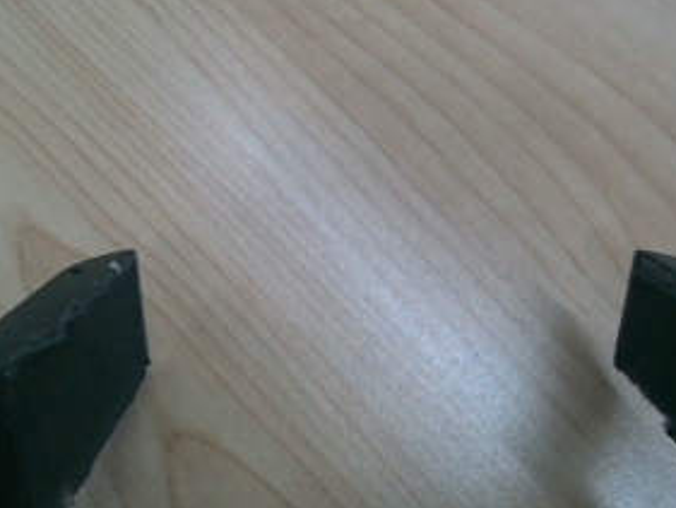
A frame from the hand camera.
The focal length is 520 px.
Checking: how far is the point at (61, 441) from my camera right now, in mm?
That's 64 mm.
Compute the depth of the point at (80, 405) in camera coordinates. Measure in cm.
Looks like 6.8 cm.
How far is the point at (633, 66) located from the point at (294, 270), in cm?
~10.6 cm
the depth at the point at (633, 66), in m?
The point at (633, 66) sits about 0.137 m away.
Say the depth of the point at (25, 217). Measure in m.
Around 0.115 m.
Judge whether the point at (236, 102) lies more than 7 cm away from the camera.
Yes.
